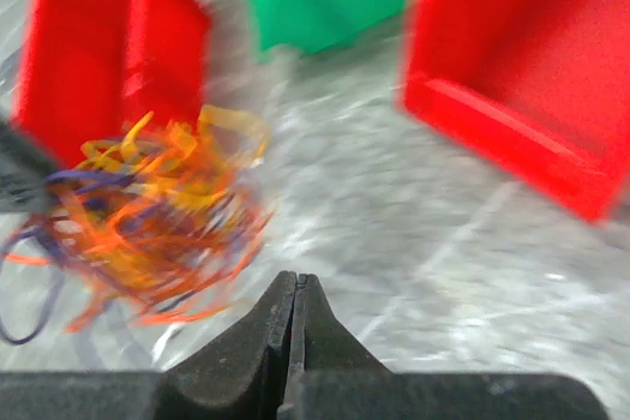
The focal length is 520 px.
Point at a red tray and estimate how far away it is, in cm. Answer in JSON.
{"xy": [132, 39], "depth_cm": 33.2}
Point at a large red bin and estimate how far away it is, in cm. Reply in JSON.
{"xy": [577, 24], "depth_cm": 28.3}
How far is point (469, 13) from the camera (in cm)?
26.7
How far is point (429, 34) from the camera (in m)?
0.254
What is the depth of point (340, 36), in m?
0.338
